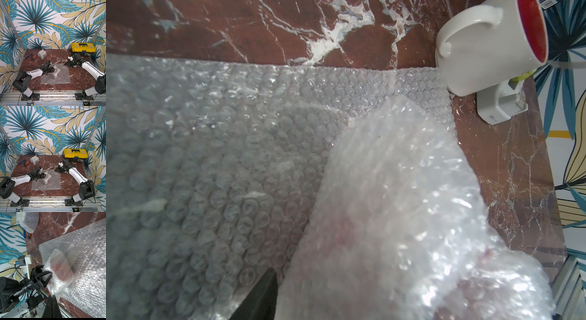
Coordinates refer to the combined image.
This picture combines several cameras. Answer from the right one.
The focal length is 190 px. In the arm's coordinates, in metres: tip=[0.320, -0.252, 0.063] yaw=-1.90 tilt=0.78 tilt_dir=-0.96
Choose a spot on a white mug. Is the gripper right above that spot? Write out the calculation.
White mug: pixel (485, 49)
Spot straight below the gripper: (296, 252)
Gap right in the picture ≈ 0.180 m
Gap up in the picture ≈ 0.178 m
Picture right, in the arm's axes = (cos(yaw), sin(yaw)) = (cos(-1.90), sin(-1.90)) = (-0.323, -0.946)
Picture up, in the arm's axes = (-sin(yaw), cos(yaw)) = (0.946, -0.323)
Move = gap right × picture right + gap up × picture up = 0.180 × (-0.323, -0.946) + 0.178 × (0.946, -0.323) = (0.110, -0.228) m
New position = tip + move = (0.320, -0.252) + (0.110, -0.228) = (0.430, -0.480) m
Length of the move = √(0.110² + (-0.228)²) = 0.253 m
Lined up (within 0.02 m)? 0.253 ≥ 0.02, so no
